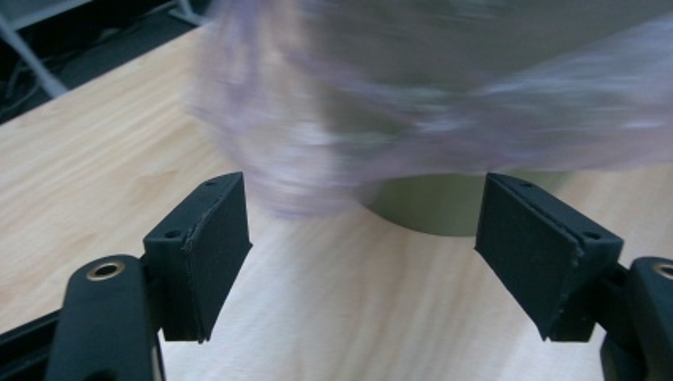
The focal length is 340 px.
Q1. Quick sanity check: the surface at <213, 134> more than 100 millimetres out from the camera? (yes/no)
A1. Yes.

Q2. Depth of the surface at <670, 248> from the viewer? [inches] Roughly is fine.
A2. Approximately 8 inches.

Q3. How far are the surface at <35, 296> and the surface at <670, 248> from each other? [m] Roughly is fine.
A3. Approximately 0.37 metres.

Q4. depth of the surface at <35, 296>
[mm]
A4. Approximately 200 millimetres.

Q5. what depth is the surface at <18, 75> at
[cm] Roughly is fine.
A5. Approximately 149 centimetres.

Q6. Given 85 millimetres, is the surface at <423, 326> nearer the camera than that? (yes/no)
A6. No.

